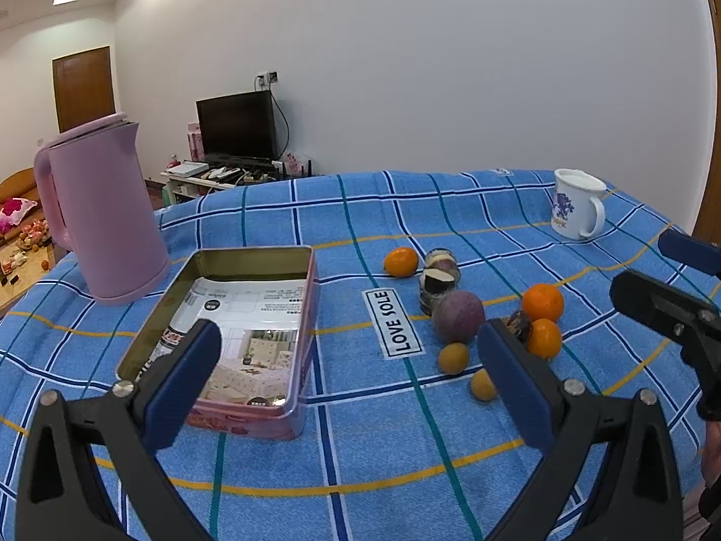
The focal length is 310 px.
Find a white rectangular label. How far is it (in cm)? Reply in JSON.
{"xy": [393, 324], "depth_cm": 28.8}
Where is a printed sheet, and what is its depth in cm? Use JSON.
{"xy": [243, 328], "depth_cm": 28.9}
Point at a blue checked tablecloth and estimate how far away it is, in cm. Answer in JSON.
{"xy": [382, 211], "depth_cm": 47.0}
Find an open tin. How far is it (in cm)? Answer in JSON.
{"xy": [306, 318], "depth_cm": 25.4}
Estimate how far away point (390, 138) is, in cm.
152.3
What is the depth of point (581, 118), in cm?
99.2
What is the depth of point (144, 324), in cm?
22.6
